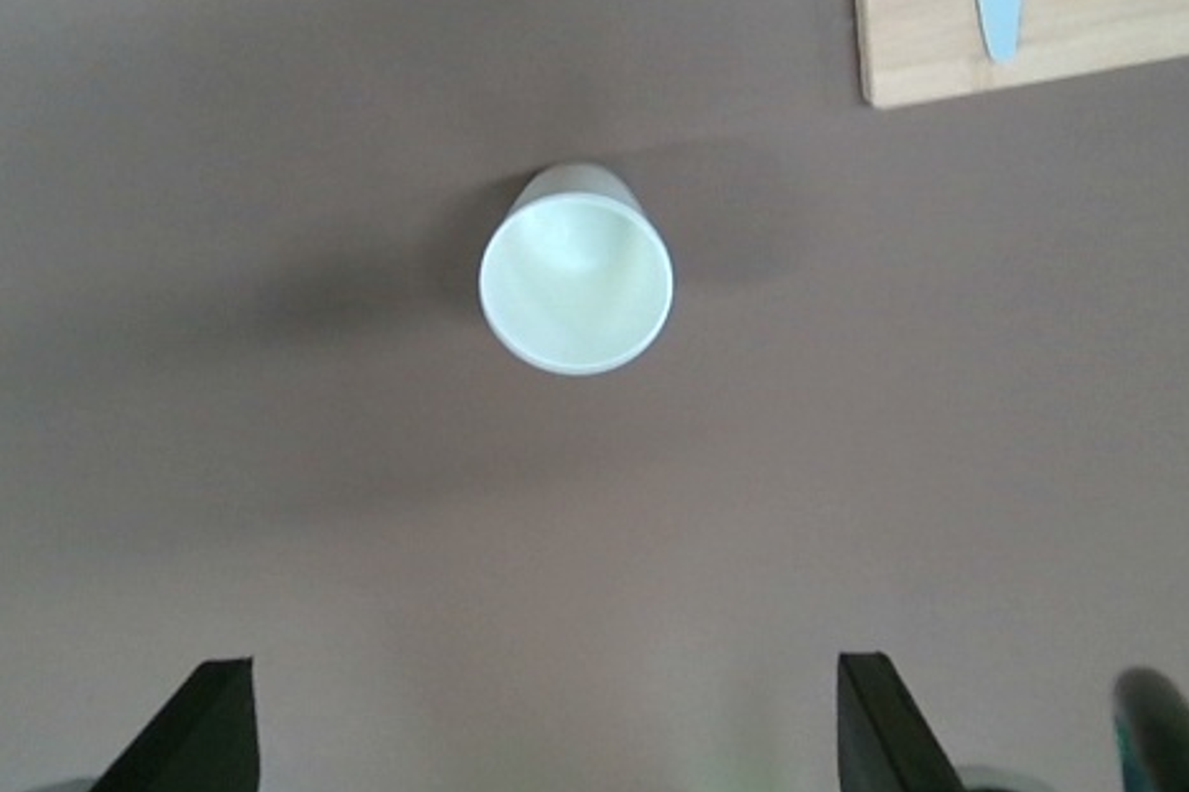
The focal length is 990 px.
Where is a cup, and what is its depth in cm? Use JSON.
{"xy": [574, 263], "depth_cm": 46.1}
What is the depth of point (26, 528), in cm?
52.2
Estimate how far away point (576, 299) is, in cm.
44.8
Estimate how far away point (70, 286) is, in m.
0.47
